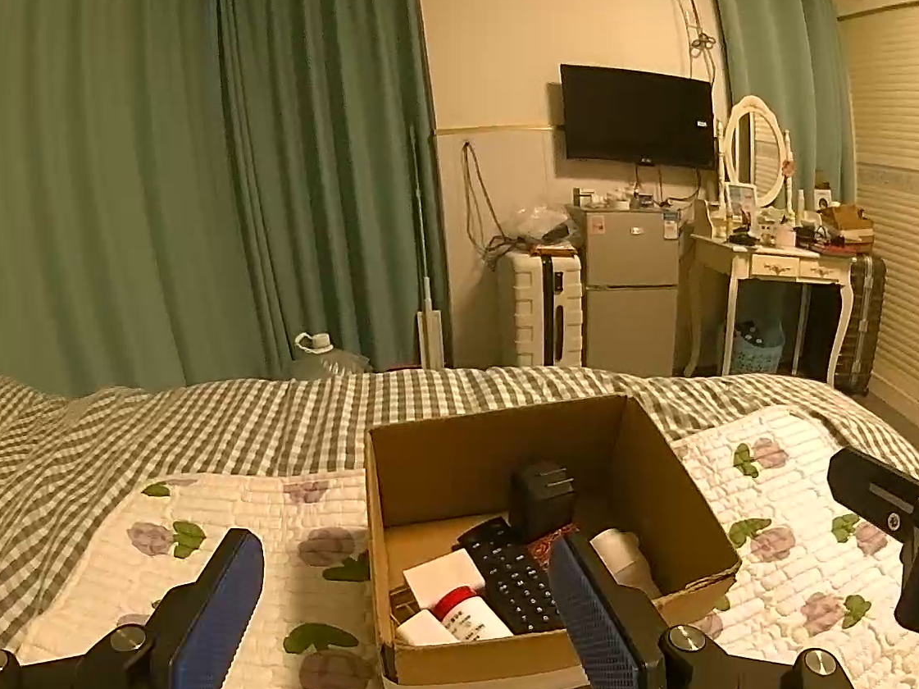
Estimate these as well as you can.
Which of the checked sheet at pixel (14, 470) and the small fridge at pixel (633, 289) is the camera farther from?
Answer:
the small fridge
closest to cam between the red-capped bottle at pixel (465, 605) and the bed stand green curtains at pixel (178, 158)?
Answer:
the red-capped bottle
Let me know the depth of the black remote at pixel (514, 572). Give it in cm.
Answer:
33.9 cm
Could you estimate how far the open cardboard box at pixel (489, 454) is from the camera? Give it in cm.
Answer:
39.1 cm
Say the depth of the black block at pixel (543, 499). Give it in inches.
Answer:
13.8 in
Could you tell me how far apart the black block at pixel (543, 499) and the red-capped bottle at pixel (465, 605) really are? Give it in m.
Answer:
0.096 m
